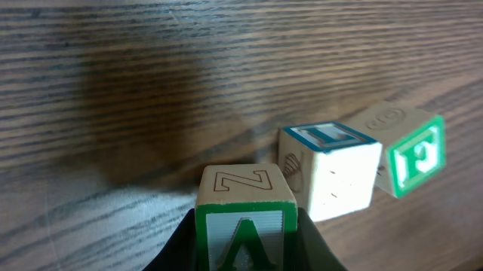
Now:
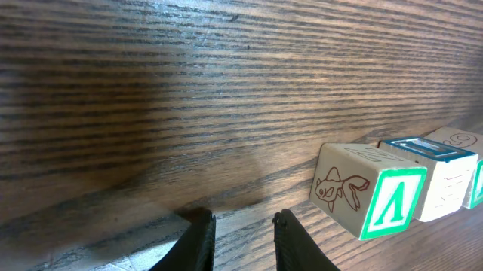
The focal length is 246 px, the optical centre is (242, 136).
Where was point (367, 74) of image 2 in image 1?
[247, 53]
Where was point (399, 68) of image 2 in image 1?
[296, 40]
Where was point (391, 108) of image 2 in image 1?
[297, 87]
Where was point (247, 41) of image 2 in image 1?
[64, 37]
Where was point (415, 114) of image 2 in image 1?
[336, 90]
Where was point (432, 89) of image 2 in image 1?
[356, 59]
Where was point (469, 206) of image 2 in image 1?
[395, 195]
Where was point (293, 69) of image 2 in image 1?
[138, 61]
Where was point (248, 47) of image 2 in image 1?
[67, 43]
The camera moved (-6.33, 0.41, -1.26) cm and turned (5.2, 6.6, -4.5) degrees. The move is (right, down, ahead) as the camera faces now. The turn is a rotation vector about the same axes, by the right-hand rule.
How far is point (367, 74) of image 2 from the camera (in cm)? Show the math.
In image 1: (247, 53)
Lens distortion: small
With the camera's turn undone = (247, 53) rotated by (-5.2, -6.6, 4.5) degrees = (224, 77)
Shift in x = 224 - 367 = -143 px
Pixels from centre = 224 - 242 = -18 px
Depth = (focal length × move right - pixels from centre × move ahead) / shift = (246 × (-6.33) - (-18) × (-1.26)) / (-143) = (-1557.18 - 22.68) / (-143) = -1579.86 / (-143) = 11.0 cm
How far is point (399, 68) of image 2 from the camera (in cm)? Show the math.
In image 1: (296, 40)
Lens distortion: small
With the camera's turn undone = (296, 40) rotated by (-5.2, -6.6, 4.5) degrees = (272, 70)
Shift in x = 272 - 399 = -127 px
Pixels from centre = 272 - 242 = 30 px
Depth = (focal length × move right - pixels from centre × move ahead) / shift = (246 × (-6.33) - 30 × (-1.26)) / (-127) = (-1557.18 - (-37.8)) / (-127) = -1519.38 / (-127) = 12.0 cm
